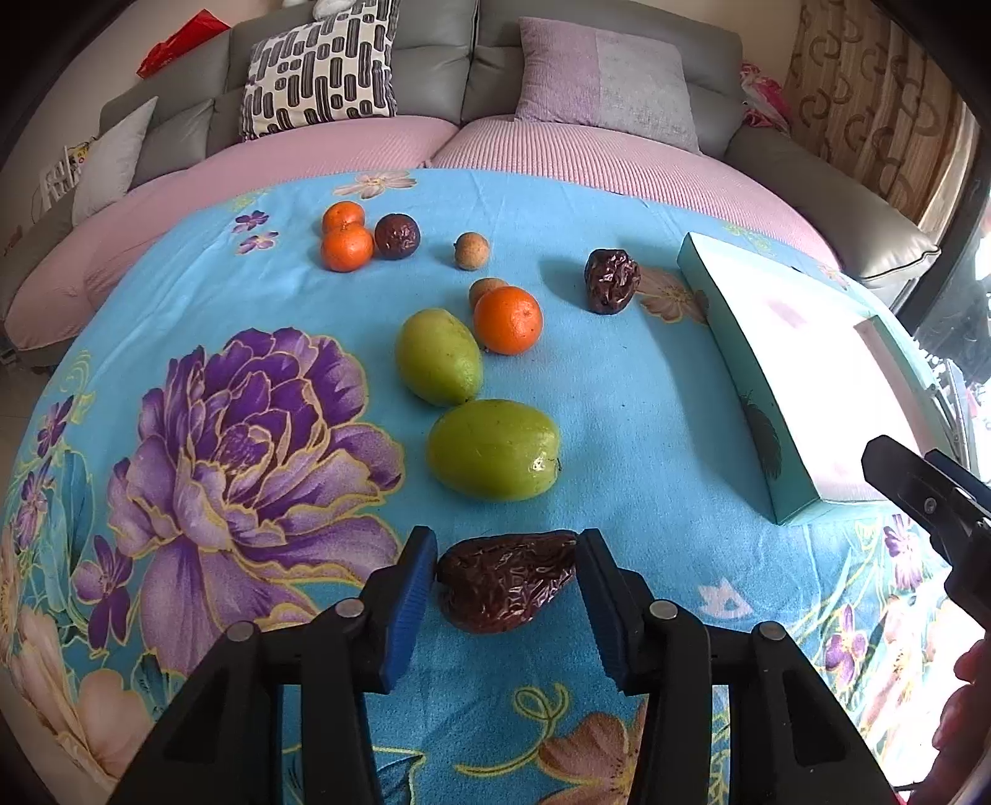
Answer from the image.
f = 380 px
Suppose the picture is rotated 270 degrees clockwise. Is the cloth at (232, 365) then in the top or bottom half? Return JSON.
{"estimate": "bottom"}

If the image is read out row by row starting from the top, is the wrinkled date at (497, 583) reached before the green fruit at (487, 448)? Return JSON.
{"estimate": "no"}

Would turning the camera right swing it toward or away from the cloth at (232, 365)? Return JSON.
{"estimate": "away from"}

